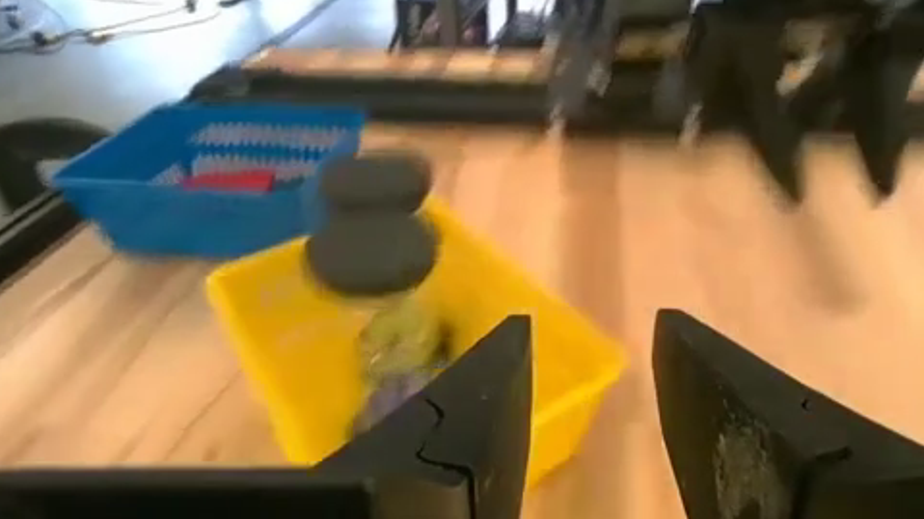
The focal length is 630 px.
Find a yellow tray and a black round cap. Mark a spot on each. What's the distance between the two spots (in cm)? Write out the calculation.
Yellow tray: at (288, 325), depth ≈ 29.1 cm
Black round cap: at (369, 251), depth ≈ 21.0 cm
Gap in the image plane ≈ 7.1 cm
Depth gap = 29.1 - 21.0 = 8.1 cm
Total distance = √(gap in the image plane² + depth gap²) = √(7.1² + 8.1²) = 10.8 cm
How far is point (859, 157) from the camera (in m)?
0.278
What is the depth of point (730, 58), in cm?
26.7
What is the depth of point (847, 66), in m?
0.289
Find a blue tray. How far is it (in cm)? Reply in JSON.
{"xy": [159, 218], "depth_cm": 35.9}
